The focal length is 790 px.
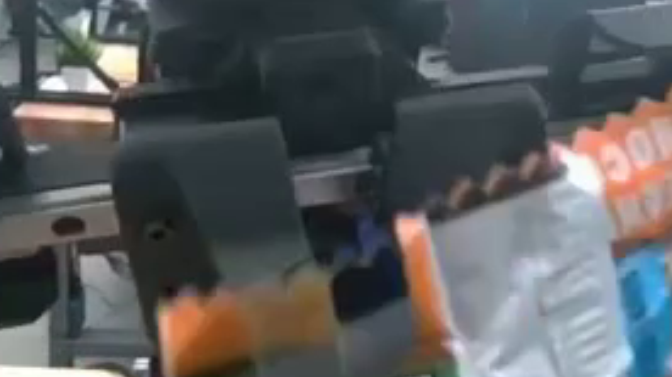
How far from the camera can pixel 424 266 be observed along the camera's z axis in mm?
67

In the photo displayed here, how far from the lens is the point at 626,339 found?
2.89 inches

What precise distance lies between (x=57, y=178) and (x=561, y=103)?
108mm

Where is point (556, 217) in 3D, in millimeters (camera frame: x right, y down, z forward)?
(20, 3, 72)

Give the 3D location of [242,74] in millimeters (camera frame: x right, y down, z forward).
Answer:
(-19, -24, 163)

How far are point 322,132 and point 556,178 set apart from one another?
0.285ft

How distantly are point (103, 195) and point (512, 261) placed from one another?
11.2cm

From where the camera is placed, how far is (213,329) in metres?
0.077

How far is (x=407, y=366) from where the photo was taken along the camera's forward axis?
66 millimetres

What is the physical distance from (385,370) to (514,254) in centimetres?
1.6

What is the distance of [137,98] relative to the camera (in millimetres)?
158

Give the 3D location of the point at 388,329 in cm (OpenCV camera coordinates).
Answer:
(0.5, 1.2, 6.8)

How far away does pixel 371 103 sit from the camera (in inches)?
6.22

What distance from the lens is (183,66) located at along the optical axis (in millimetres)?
163

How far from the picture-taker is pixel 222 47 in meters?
0.165

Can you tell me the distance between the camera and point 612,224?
75mm
